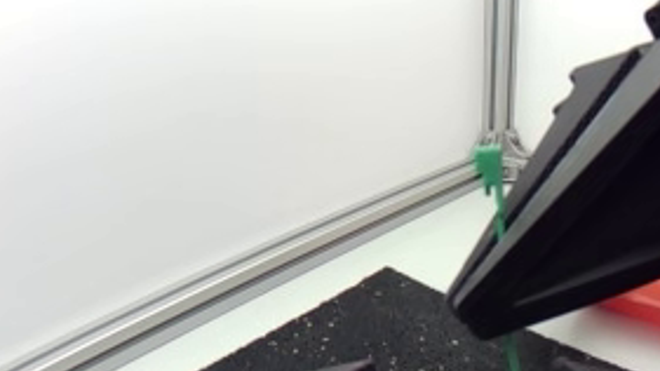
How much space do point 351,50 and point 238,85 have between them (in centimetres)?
16.6

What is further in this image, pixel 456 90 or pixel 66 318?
pixel 456 90

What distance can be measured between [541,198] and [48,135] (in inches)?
18.42

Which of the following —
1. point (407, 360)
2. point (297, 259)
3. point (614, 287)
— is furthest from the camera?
point (297, 259)

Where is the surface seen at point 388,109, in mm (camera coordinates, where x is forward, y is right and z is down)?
(729, 79, -106)

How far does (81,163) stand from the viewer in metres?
0.475

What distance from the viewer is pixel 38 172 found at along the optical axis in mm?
448

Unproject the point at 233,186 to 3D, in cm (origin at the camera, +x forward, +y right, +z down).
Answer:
(59.8, -11.0, 0.0)

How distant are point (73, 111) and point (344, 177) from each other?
0.364m

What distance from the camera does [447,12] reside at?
758 mm

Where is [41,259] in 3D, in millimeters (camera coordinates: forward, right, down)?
(463, -286, 63)

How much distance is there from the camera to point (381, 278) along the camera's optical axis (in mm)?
572

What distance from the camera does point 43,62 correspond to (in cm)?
42.8

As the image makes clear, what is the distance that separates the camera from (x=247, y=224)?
621mm

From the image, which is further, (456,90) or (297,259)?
(456,90)

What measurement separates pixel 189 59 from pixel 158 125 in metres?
0.072

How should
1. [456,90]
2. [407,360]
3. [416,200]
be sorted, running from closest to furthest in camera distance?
[407,360]
[416,200]
[456,90]

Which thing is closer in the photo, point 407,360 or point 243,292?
point 407,360

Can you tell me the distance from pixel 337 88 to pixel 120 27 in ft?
0.946

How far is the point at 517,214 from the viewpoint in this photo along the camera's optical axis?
108 millimetres

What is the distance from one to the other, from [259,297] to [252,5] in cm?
31.8

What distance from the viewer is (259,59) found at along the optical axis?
22.93 inches

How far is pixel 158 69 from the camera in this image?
50.8 cm
